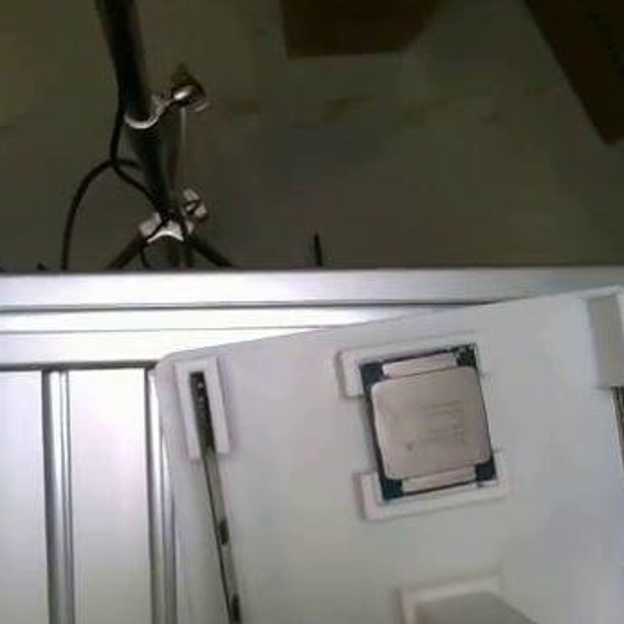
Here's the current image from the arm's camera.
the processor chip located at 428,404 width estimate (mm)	43
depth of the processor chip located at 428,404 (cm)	26.5
